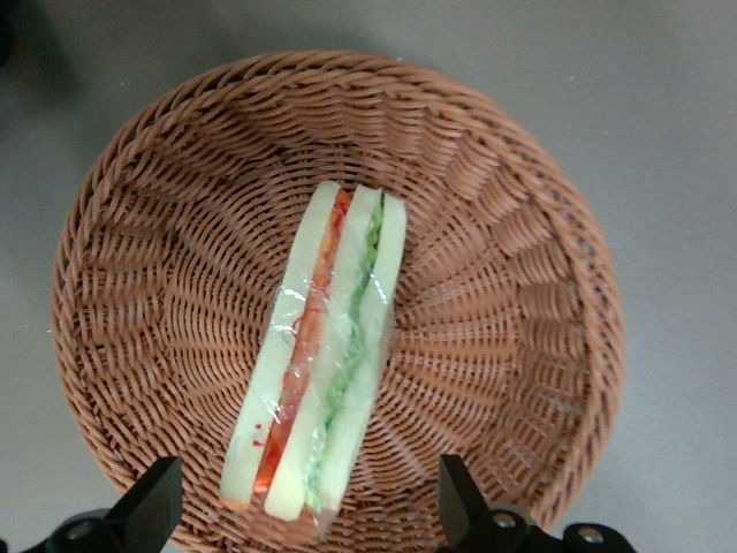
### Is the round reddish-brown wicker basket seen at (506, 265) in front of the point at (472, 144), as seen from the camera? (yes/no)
no

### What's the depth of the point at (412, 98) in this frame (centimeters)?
19.2 cm

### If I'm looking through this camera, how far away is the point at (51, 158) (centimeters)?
26.5 cm

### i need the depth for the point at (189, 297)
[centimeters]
25.8 cm

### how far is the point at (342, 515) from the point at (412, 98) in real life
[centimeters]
24.0 cm

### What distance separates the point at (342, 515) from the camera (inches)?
10.8 in

